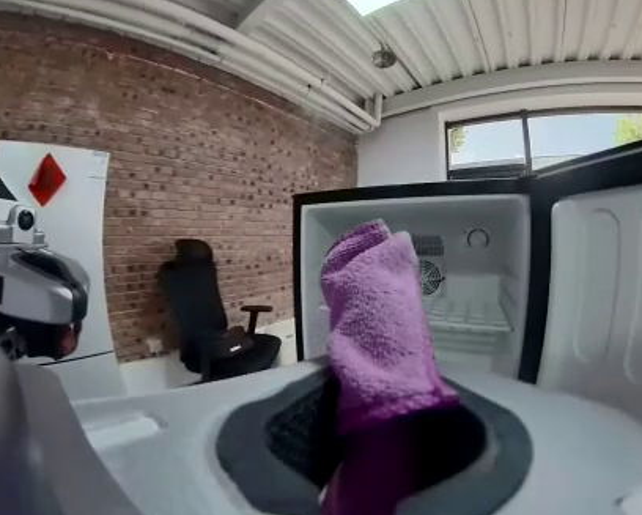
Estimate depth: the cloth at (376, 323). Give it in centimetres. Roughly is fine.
9 cm
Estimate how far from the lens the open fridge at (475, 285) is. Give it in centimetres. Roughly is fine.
43 cm
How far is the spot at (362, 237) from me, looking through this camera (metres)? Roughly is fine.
0.11 m
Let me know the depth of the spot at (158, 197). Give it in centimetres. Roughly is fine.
148 cm
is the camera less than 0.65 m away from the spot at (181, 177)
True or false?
false
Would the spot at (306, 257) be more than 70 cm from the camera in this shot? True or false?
false
